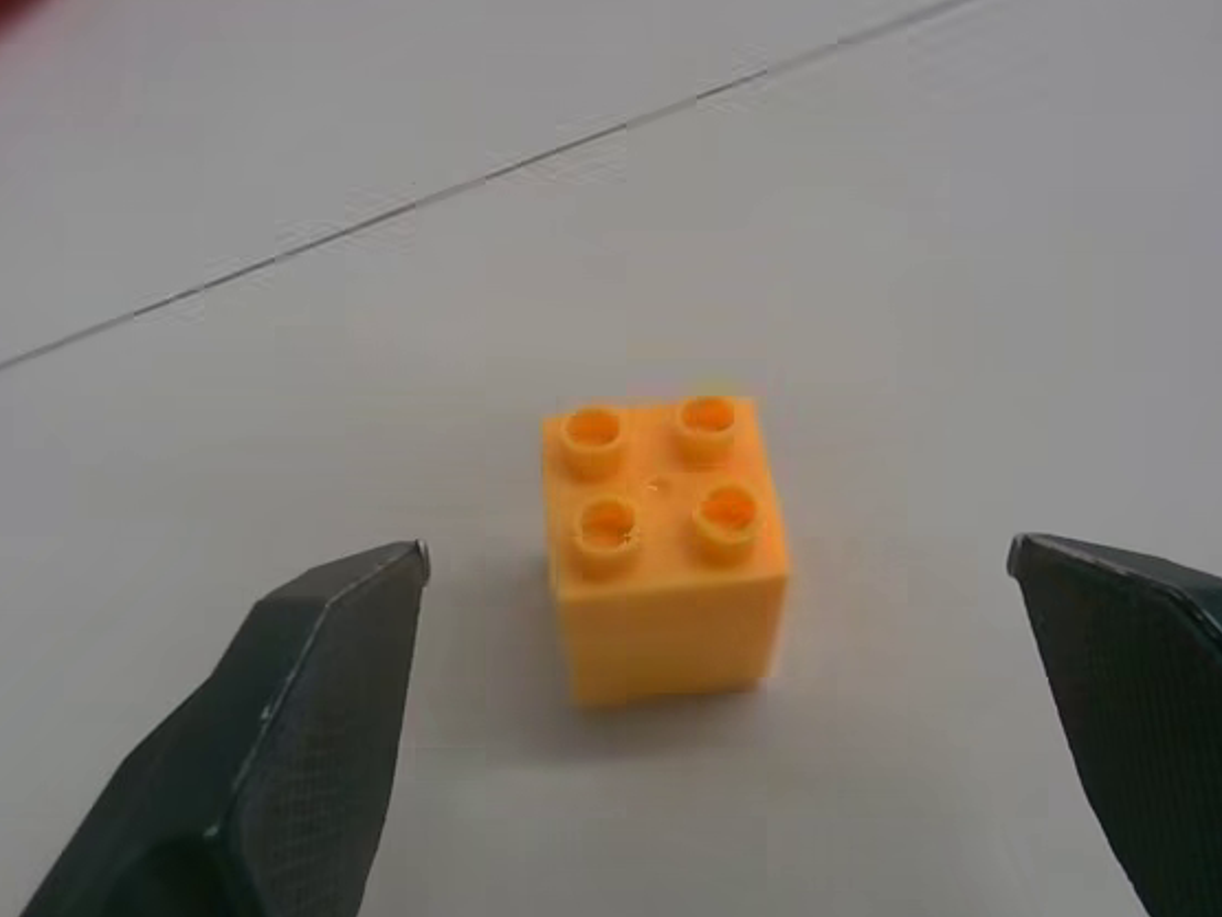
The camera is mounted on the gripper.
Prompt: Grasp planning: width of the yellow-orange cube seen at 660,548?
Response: Around 2.9 centimeters

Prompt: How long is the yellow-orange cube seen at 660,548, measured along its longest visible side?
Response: Around 4.0 centimeters

